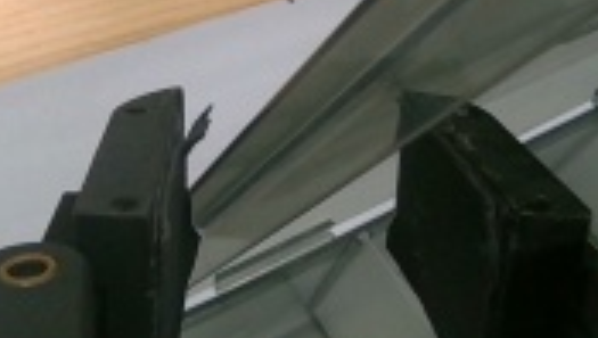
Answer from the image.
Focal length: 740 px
Q1. Say the depth of pixel <319, 319>. (in mm) Just the number.
A1. 198

Q2. I'm trying to figure out if pixel <73, 104> or pixel <575, 332> is closer to the camera. Which?
A2. pixel <575, 332>

Q3. At what distance from the camera does pixel <517, 192> appear, in mm? Just the number.
A3. 81

Q4. How far is it from pixel <145, 18> over to pixel <59, 326>, in mm? Just the number.
A4. 225

Q5. I want the depth gap: how far behind pixel <59, 326> is pixel <145, 18>, in mm? Just the number.
A5. 211

Q6. Tell me how far into the scene pixel <121, 264> sits, measured from the camera. (in mm) Just the number.
A6. 77

Q7. Based on this photo, what's the distance between pixel <517, 192> and pixel <73, 104>, in mm? Just the number.
A7. 166

